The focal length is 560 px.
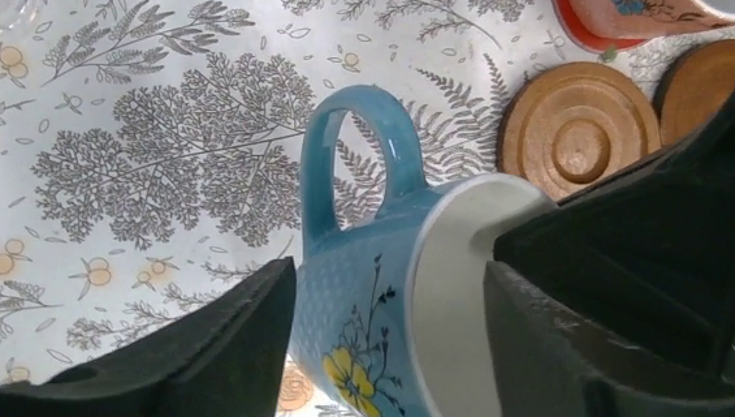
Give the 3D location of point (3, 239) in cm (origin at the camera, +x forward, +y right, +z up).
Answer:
(29.8, -18.9, -1.6)

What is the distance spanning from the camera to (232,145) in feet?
1.03

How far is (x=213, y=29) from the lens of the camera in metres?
0.31

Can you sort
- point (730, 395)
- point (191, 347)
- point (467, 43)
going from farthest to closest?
point (467, 43), point (191, 347), point (730, 395)

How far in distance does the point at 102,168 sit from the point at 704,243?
0.925 feet

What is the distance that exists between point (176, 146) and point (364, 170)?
10.5 centimetres

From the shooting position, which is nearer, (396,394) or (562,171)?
(396,394)

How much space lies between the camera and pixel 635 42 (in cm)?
34.6

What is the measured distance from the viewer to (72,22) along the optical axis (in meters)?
0.29

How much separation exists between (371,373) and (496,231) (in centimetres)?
6.5

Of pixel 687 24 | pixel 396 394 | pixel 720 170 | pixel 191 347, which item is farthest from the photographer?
pixel 687 24

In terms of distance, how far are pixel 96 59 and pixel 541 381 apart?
0.29m

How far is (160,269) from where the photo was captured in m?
0.31

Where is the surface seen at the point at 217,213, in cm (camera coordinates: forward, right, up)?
(31.5, -8.3, -0.2)

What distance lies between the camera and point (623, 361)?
79 millimetres

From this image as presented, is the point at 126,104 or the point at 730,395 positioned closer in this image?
the point at 730,395

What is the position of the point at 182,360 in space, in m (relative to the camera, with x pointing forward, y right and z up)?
(0.081, -0.026, -0.022)

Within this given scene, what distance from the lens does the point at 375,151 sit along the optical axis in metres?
0.33

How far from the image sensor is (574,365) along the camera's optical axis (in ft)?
0.26

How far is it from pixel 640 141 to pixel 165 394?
1.137ft

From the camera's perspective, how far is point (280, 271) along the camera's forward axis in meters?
0.13

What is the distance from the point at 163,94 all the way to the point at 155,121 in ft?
0.05
